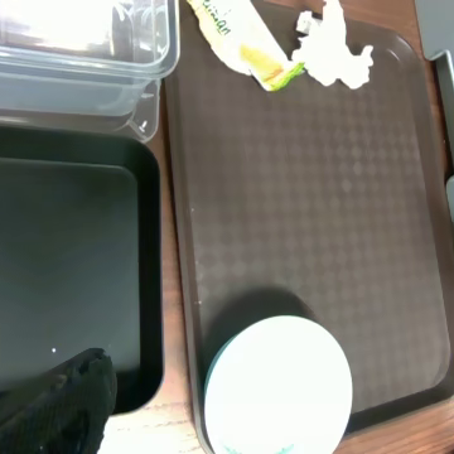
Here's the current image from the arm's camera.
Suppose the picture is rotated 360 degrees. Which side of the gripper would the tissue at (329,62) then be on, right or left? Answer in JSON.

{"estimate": "right"}

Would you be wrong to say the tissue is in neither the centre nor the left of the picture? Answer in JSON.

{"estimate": "no"}

